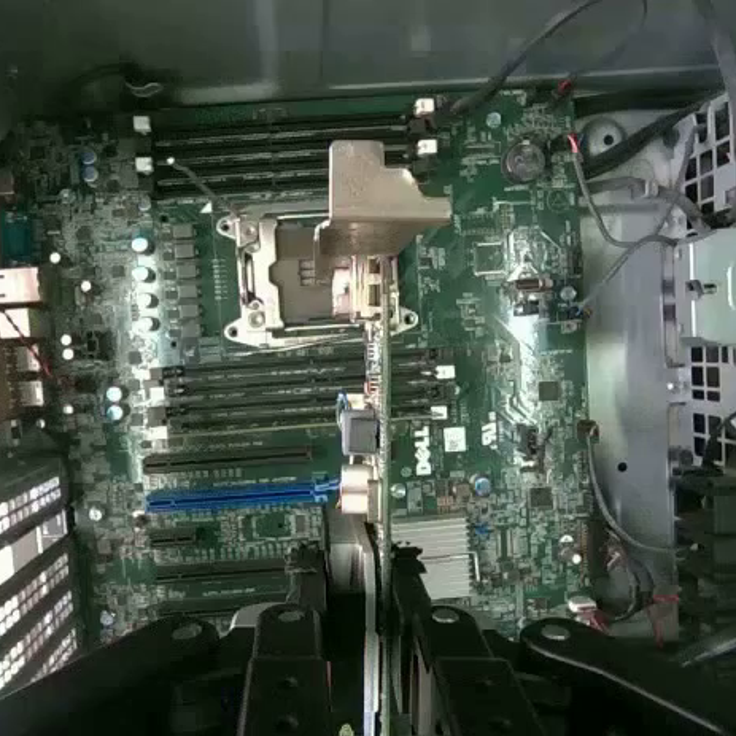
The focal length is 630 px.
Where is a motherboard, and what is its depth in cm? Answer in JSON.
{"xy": [197, 414], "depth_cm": 33.1}
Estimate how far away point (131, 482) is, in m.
0.336
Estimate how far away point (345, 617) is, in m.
0.133
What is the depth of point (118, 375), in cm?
33.2
